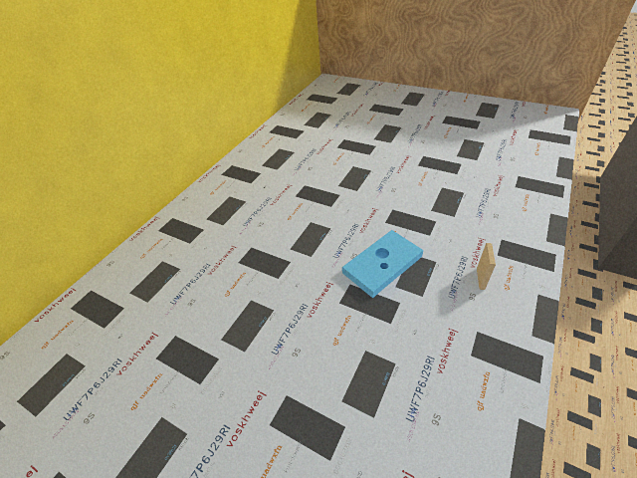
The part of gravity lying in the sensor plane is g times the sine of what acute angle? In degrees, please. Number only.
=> 44
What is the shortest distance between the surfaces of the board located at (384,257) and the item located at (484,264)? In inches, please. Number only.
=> 3.7
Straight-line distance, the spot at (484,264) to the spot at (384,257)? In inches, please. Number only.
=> 6.5
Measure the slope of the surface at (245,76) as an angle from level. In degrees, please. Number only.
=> 90
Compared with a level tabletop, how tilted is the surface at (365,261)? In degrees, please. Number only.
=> 0
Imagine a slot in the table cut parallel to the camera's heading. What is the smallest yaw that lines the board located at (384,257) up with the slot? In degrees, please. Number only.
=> 53
